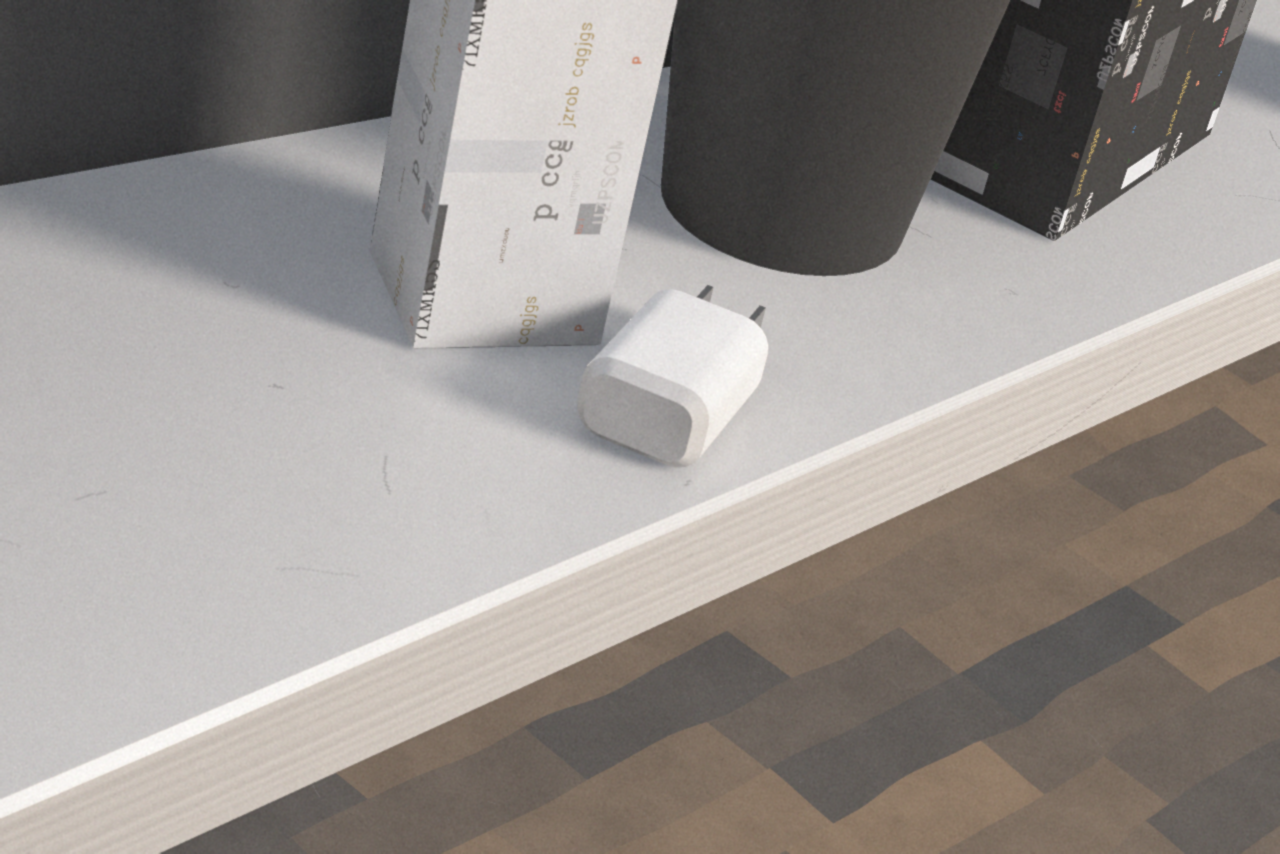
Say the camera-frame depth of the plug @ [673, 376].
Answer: Approximately 57.6 cm
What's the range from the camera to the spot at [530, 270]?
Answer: Approximately 59.9 cm
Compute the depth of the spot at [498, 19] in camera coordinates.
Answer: Approximately 56.0 cm
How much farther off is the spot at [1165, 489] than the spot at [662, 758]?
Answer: Approximately 38.1 cm
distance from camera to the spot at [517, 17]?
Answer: Approximately 56.1 cm
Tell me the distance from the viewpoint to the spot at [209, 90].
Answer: Approximately 64.6 cm
